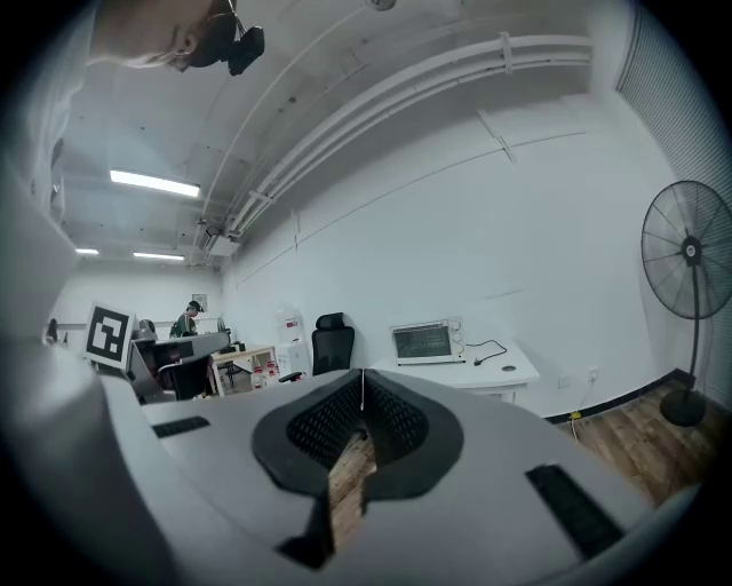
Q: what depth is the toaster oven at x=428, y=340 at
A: Roughly 90.3 cm from the viewpoint.
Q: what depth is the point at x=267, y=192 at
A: Roughly 191.6 cm from the viewpoint.
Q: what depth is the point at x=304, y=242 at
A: Roughly 211.6 cm from the viewpoint.
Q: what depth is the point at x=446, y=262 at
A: Roughly 120.5 cm from the viewpoint.
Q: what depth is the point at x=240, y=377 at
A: Roughly 295.9 cm from the viewpoint.
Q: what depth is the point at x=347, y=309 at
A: Roughly 170.9 cm from the viewpoint.
